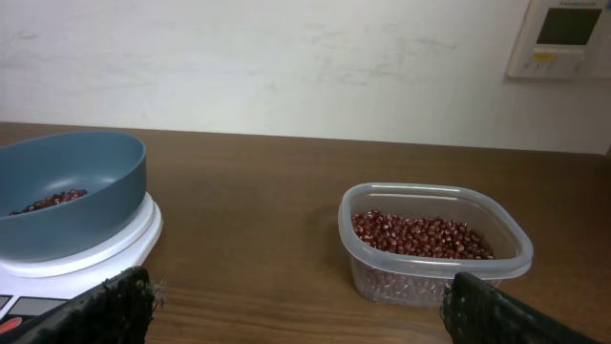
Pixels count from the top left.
Question: Does the white scale at (41, 283) lie closer than 700 mm to the tips of the claw? (Y/N)
Answer: Y.

Question: Looking down the gripper's axis, how far ahead of the tips is the bowl at (90, 161) in mm? Tell me briefly.
Answer: Approx. 265 mm.

Question: how much left or right till im lined up with the bowl at (90, 161)
Give it in mm. Tell me briefly.
Answer: Something like 256 mm to the left.

